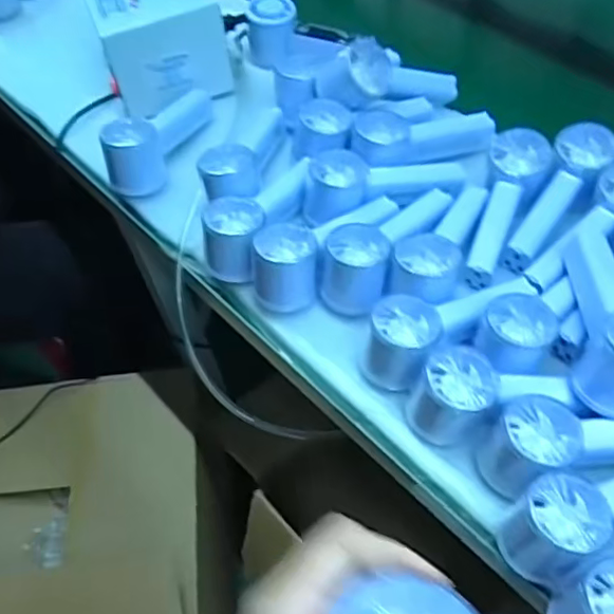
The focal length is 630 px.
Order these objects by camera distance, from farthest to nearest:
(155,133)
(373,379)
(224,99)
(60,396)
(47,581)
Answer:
(60,396) → (47,581) → (224,99) → (155,133) → (373,379)

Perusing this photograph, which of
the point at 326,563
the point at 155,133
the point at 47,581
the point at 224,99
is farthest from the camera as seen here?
the point at 47,581

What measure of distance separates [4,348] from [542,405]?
0.926m

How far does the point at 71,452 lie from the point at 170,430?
15.4 centimetres

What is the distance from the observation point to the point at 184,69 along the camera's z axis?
0.705m

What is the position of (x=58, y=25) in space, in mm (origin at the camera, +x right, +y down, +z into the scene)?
(-347, -389, 921)

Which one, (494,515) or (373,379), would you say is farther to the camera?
(373,379)

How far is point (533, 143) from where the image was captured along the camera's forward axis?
1.941 feet

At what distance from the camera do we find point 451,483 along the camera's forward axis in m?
0.461

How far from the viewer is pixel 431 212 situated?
1.894 ft

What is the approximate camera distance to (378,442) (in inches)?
19.15

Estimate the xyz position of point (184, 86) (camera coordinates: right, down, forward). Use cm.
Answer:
(-13.4, -23.9, 71.5)

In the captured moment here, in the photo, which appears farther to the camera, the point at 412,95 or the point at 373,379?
the point at 412,95

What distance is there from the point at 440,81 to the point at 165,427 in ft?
1.941

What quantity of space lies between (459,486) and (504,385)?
8.3cm

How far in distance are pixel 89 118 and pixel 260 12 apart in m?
0.230

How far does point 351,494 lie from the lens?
42.11 inches

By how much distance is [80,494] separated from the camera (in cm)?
88.8

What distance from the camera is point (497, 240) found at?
0.561 m

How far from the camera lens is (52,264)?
1.107 meters

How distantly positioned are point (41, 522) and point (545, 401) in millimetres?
753

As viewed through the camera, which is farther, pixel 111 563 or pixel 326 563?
pixel 111 563

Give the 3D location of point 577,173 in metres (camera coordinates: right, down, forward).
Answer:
(0.243, -0.118, 0.578)
